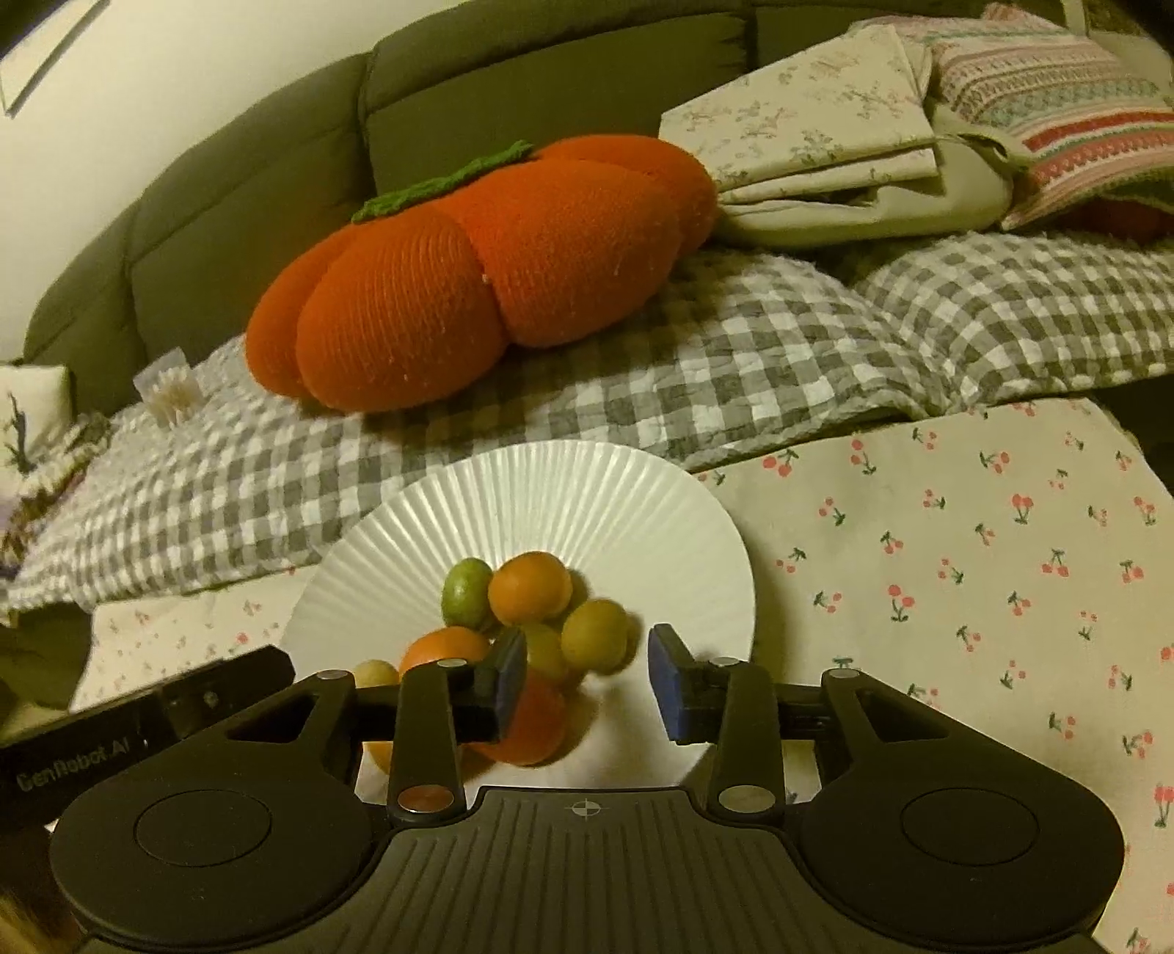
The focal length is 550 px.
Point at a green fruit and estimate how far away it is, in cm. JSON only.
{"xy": [593, 630], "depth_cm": 20.1}
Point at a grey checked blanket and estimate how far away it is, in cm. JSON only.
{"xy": [756, 352], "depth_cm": 29.3}
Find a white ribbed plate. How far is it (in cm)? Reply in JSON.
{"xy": [650, 541], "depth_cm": 23.1}
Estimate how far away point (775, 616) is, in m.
0.218
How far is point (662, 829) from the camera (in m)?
0.053
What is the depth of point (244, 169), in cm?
64.9
